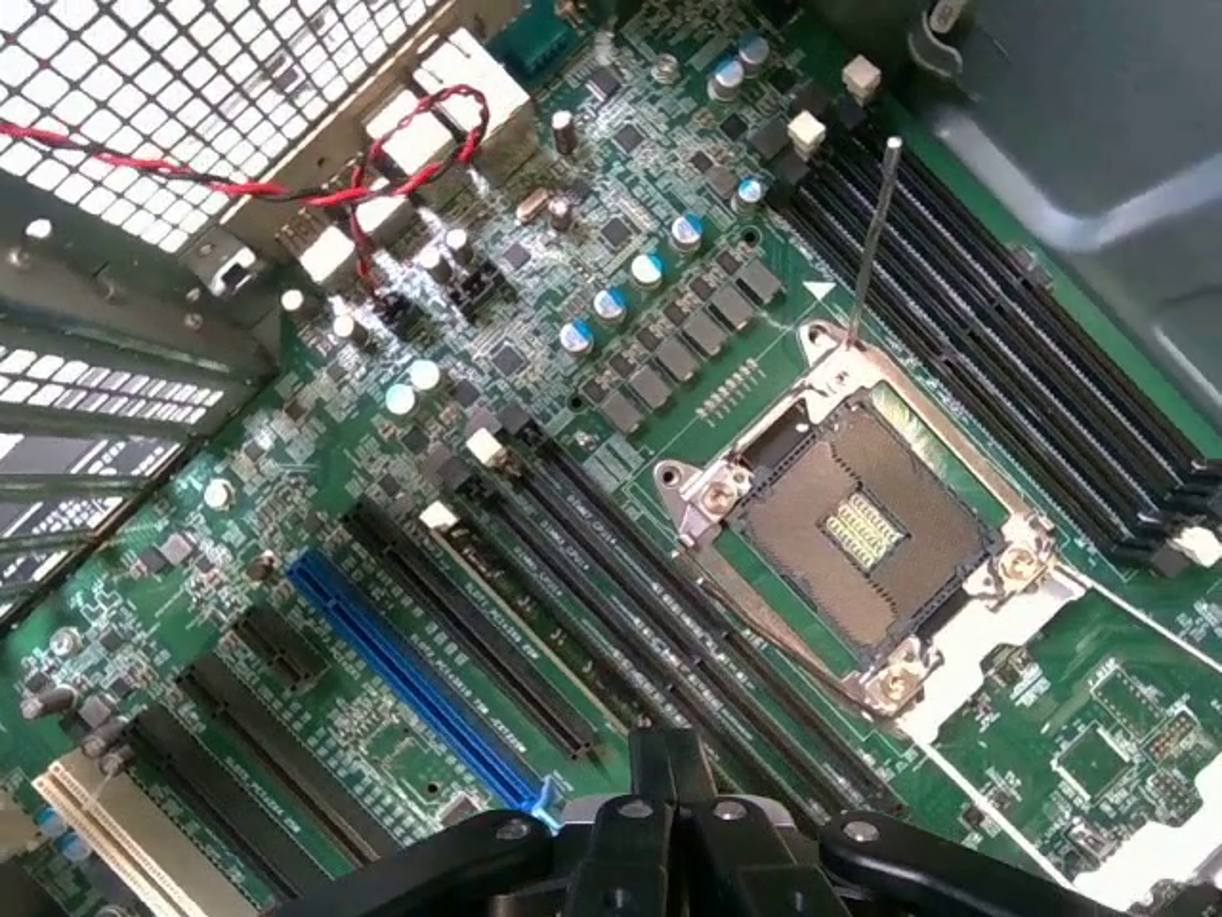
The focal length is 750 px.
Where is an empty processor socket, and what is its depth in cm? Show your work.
Location: (869, 526)
Opposite edges: (767, 428), (938, 610)
Size in pixels = sqrt((938 - 767)^2 + (610 - 428)^2) = 250 px
True size: about 6.9 cm
Distance = focal length * true size / size in pixels = 750 * 6.9 / 250 = 20.7 cm
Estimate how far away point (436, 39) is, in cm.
17.8
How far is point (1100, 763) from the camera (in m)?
0.21
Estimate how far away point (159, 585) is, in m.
0.21
